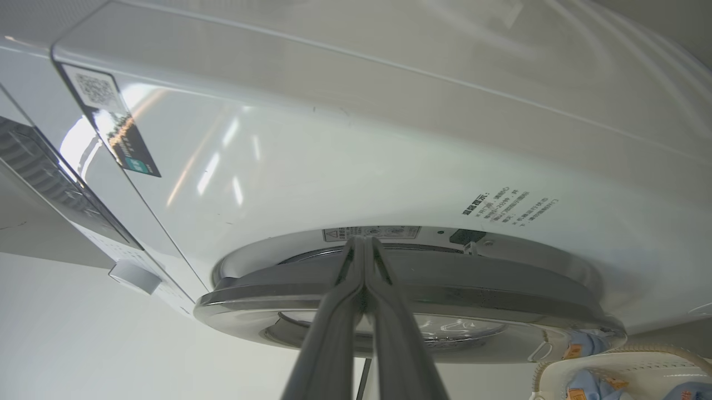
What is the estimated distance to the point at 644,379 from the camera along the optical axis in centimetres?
35.0

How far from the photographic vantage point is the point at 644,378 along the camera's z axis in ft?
1.143

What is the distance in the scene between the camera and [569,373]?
0.416m

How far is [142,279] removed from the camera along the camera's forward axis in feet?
1.030

